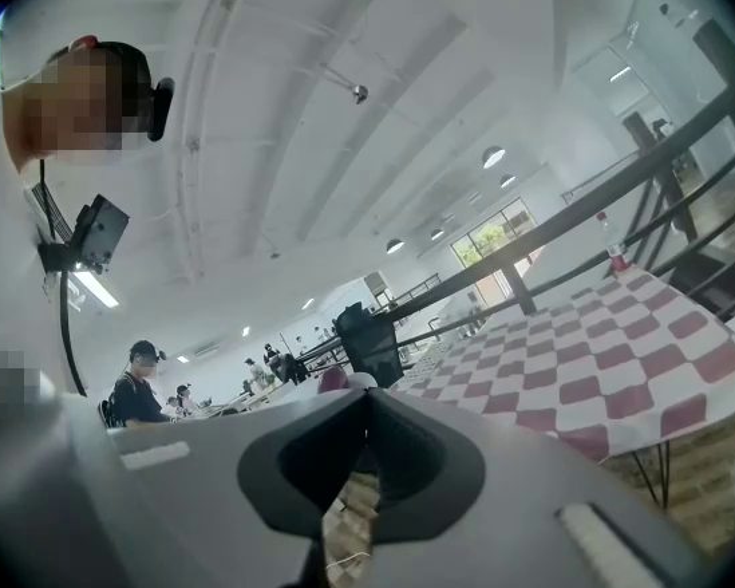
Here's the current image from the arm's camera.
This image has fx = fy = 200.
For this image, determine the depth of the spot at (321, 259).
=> 554.8 centimetres
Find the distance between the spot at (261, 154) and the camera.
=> 254.1 centimetres
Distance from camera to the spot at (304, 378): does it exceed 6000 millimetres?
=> No
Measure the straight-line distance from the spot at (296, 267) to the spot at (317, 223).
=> 128.7 centimetres
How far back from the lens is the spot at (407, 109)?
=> 285.9 centimetres
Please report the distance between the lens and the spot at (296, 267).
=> 517.2 centimetres
